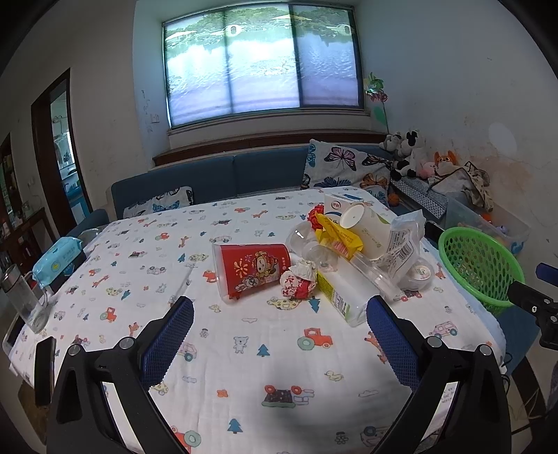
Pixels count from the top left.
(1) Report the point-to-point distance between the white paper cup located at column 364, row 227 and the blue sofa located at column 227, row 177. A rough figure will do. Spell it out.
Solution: one hundred twenty-three centimetres
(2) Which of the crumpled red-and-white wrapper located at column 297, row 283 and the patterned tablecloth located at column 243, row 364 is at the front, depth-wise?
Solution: the patterned tablecloth
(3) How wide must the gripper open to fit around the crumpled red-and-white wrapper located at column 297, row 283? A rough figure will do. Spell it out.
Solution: five centimetres
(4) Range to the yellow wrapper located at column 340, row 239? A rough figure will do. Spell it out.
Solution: thirty-one centimetres
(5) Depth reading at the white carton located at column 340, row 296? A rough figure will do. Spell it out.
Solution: twenty-seven centimetres
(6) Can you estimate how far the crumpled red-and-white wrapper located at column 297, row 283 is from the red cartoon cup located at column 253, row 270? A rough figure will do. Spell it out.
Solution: seven centimetres
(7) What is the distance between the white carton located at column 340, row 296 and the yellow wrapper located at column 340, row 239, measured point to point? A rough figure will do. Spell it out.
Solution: nine centimetres
